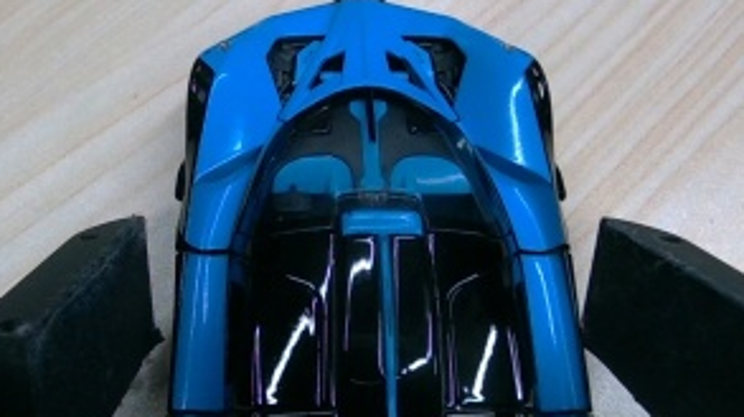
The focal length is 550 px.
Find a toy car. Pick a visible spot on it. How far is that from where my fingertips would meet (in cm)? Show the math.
Where the fingertips would meet: at (367, 245), depth ≈ 11.4 cm
Toy car: at (377, 375), depth ≈ 7.1 cm
Ahead = object depth - fingertip depth = 7.1 - 11.4 = -4.3 cm
Right of the fingertips ≈ -0.2 cm
Down from the fingertips ≈ 1.4 cm
Straight-line distance = √(ahead² + right² + down²) = √((-4.3)² + (-0.2)² + 1.4²) = 4.5 cm
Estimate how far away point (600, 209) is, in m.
0.119
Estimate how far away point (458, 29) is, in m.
0.096
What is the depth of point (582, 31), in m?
0.138
